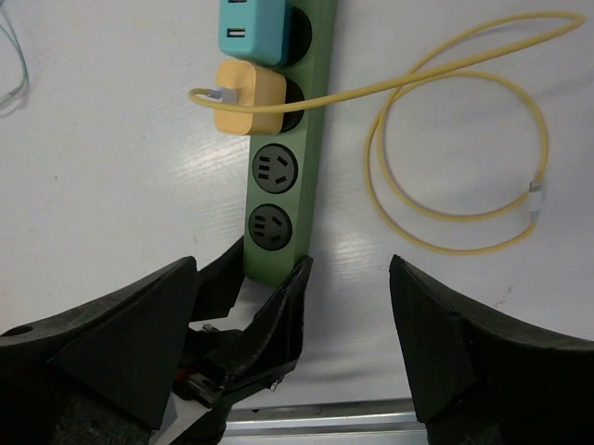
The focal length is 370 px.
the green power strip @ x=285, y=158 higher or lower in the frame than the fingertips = higher
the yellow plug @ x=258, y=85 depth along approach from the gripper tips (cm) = 11.4
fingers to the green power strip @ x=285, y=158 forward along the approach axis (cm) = 11.5
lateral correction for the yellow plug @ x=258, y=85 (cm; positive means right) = -2.2
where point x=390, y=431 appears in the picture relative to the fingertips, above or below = below
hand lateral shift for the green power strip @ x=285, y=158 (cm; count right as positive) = -0.9
